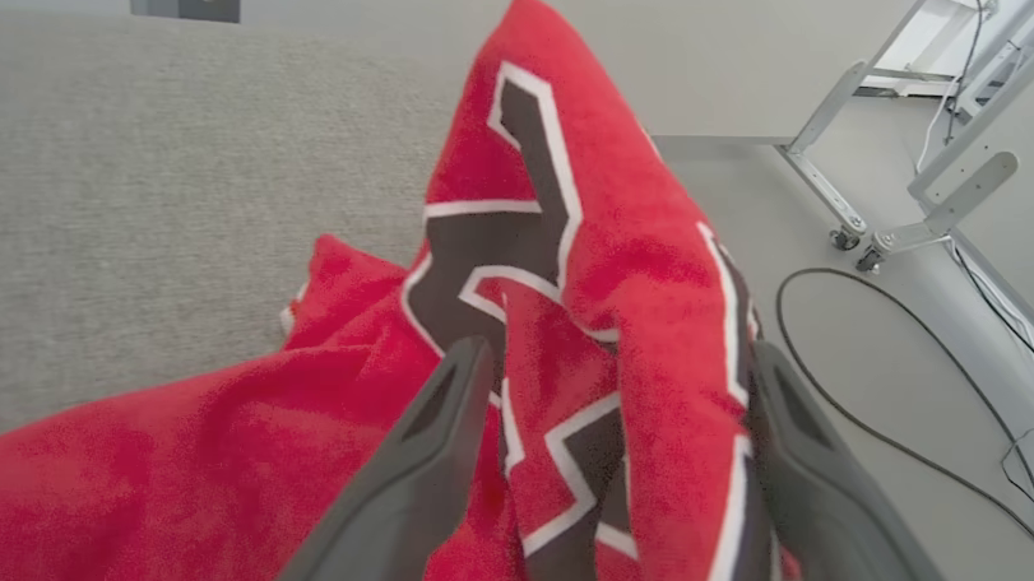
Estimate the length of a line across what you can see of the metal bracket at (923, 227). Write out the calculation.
Physical size ≈ 25.3 cm
Opposite edges: (860, 269), (1017, 165)
Size in pixels = √((1017 - 860)² + (269 - 165)²) = 188 px
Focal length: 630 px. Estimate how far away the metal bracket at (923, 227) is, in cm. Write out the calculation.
Depth = focal length × physical size / size in pixels = 630 × 25.3 / 188 = 84.8 cm
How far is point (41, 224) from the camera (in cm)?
19.7
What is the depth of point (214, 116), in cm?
26.6
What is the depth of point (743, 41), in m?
0.738
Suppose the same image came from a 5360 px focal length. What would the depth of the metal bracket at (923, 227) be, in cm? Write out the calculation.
Depth = focal length × physical size / size in pixels = 5360 × 25.3 / 188 = 721.3 cm
